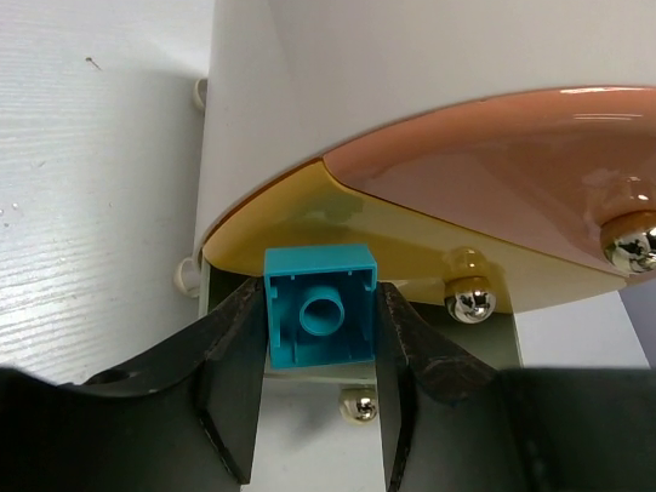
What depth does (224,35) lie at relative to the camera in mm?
205

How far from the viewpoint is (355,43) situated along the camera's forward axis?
0.13 meters

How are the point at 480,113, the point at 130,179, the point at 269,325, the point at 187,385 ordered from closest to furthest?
1. the point at 187,385
2. the point at 480,113
3. the point at 269,325
4. the point at 130,179

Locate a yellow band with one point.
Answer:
(360, 216)

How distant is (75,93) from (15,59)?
0.03 m

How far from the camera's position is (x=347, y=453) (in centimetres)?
31.2

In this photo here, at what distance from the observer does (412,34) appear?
0.12 m

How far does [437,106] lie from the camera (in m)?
0.11

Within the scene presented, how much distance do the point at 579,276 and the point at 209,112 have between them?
18.5 centimetres

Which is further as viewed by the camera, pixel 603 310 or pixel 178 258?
pixel 603 310

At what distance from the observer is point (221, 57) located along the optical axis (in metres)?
0.21

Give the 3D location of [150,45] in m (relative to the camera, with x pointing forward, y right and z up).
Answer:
(0.314, -0.117, 0.133)

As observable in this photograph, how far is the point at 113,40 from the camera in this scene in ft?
0.98

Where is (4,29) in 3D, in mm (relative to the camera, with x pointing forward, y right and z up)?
(261, -178, 119)

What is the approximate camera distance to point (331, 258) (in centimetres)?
13.8

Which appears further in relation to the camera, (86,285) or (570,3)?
(86,285)

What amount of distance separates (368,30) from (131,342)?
0.665ft

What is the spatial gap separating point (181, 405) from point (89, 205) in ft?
0.74
